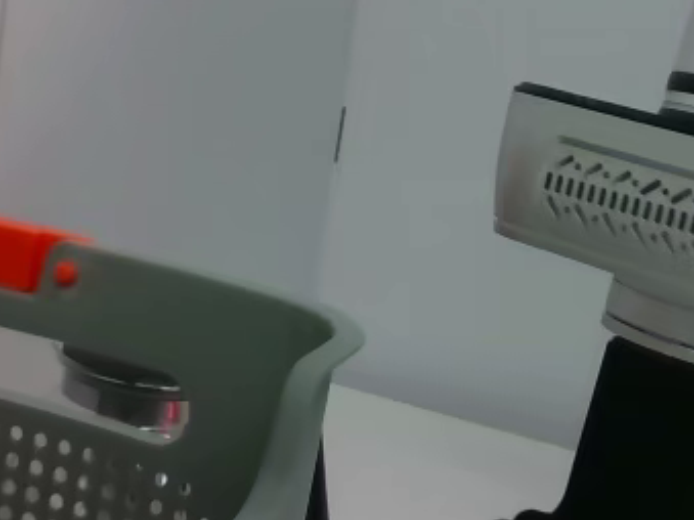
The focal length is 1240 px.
<question>Compute the depth of the spot at pixel [316, 398] in camera coordinates.
a. 34.6 centimeters
b. 15.8 centimeters
c. 75.8 centimeters</question>
<answer>a. 34.6 centimeters</answer>
<question>Say the depth of the spot at pixel [357, 285].
a. 94.8 centimeters
b. 57.9 centimeters</question>
<answer>a. 94.8 centimeters</answer>
<question>For this image, is the camera closer to the spot at pixel [152, 289] or not, when compared with the spot at pixel [91, 148]?
a. No
b. Yes</question>
<answer>b. Yes</answer>
<question>Estimate how far from the lens the spot at pixel [37, 154] is.
a. 93.4 centimeters
b. 61.6 centimeters</question>
<answer>b. 61.6 centimeters</answer>
<question>Is the spot at pixel [664, 336] set back farther from the camera than the spot at pixel [146, 111]?
a. No
b. Yes</question>
<answer>a. No</answer>
<question>I need the actual distance from the spot at pixel [91, 148] to the spot at pixel [357, 285], not the on-screen one.
a. 33.4 centimeters
b. 193.4 centimeters
c. 107.7 centimeters
d. 59.9 centimeters</question>
<answer>a. 33.4 centimeters</answer>
